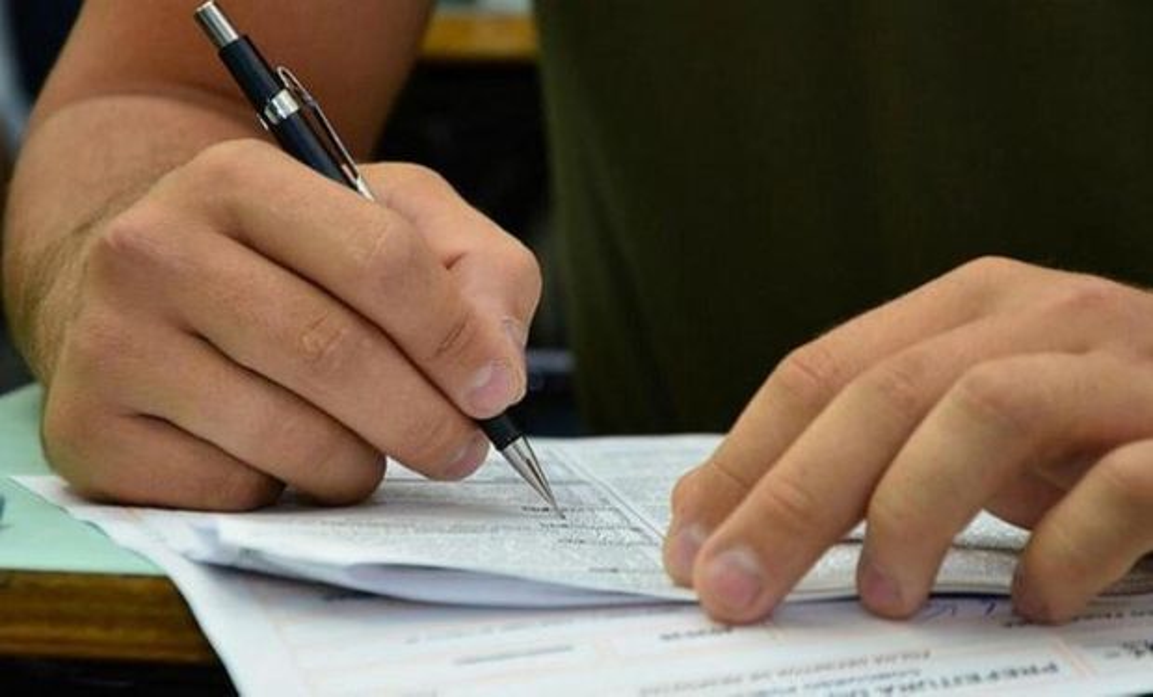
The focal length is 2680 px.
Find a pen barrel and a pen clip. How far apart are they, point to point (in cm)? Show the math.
Pen barrel: pixel (287, 125), depth ≈ 58.7 cm
Pen clip: pixel (328, 131), depth ≈ 60.0 cm
Difference across the image ≈ 0.8 cm
Depth difference = 60.0 − 58.7 = 1.3 cm
Distance = √(difference across the image² + depth difference²) = √(0.8² + 1.3²) = 1.5 cm
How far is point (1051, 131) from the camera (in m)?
0.786
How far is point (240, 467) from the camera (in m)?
0.564
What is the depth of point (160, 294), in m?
0.561
